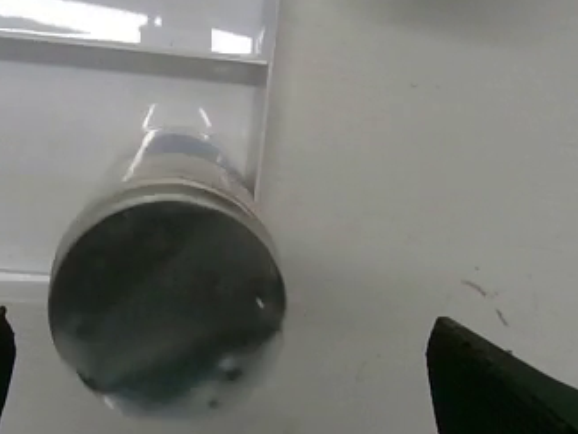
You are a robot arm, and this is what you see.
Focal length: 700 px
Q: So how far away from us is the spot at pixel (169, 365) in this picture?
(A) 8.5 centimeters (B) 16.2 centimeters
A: B
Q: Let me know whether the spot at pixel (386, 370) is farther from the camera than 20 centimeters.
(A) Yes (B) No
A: A
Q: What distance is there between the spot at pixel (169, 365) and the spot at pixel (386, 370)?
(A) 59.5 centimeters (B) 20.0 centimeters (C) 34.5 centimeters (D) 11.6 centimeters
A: B
